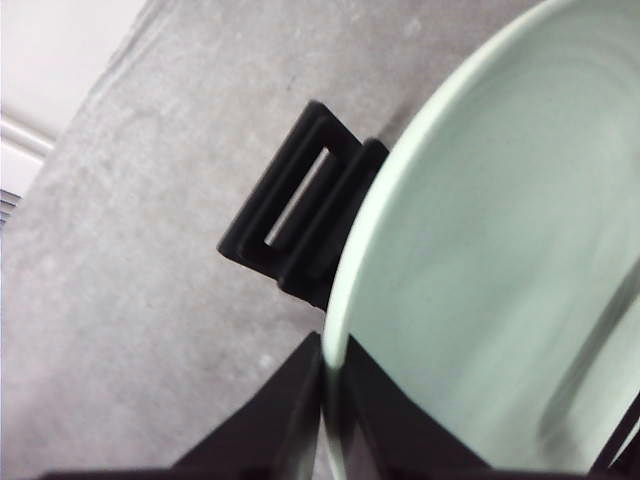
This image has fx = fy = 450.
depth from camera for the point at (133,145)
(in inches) ~20.8 inches
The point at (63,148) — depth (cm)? ~61.2 centimetres
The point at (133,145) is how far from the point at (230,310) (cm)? ~27.1 centimetres
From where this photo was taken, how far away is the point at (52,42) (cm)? ~115.1 centimetres
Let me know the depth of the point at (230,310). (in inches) ~14.8 inches
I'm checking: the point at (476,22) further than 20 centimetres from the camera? yes
